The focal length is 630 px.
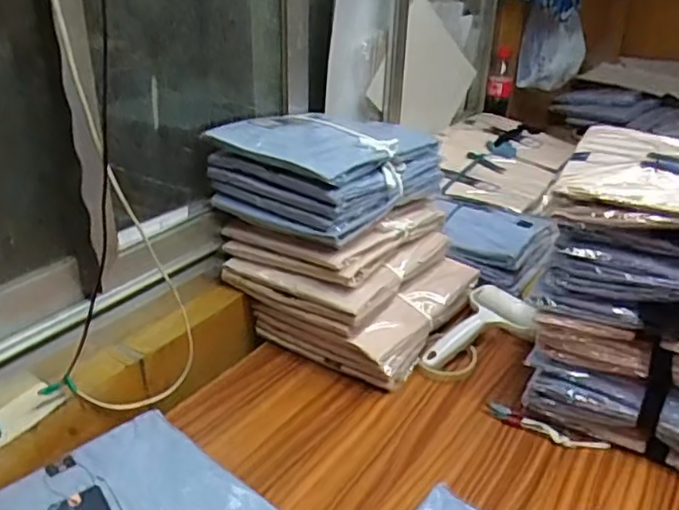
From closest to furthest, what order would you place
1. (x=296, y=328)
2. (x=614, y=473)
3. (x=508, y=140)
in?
(x=614, y=473) < (x=296, y=328) < (x=508, y=140)

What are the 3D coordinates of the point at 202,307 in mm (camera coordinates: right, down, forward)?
(-188, 72, 865)

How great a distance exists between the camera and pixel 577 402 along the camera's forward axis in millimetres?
698

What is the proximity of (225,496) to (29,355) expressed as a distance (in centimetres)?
26.5

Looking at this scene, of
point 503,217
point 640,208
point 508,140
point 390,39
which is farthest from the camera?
point 508,140

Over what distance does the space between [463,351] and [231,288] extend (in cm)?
32.1

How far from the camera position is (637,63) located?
2057 mm

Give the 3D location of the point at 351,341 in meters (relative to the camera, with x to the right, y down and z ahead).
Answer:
(0.014, 0.103, 0.754)

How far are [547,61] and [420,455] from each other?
3.684 feet

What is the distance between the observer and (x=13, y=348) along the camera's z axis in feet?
2.09

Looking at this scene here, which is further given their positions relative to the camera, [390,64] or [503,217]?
[390,64]

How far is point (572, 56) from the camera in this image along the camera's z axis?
5.069 ft

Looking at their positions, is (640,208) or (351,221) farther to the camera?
(351,221)

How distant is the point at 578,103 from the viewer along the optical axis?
1.79m

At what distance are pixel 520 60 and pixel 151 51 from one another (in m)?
0.93

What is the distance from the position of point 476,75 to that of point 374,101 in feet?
1.13

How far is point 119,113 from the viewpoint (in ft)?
2.84

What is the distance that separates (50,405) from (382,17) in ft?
2.65

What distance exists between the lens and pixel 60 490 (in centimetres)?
58.2

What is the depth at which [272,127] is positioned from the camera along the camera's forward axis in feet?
2.71

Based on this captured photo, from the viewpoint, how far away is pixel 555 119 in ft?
5.92

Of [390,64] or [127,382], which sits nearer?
[127,382]

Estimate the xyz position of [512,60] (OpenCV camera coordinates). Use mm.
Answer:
(401, -451, 1461)
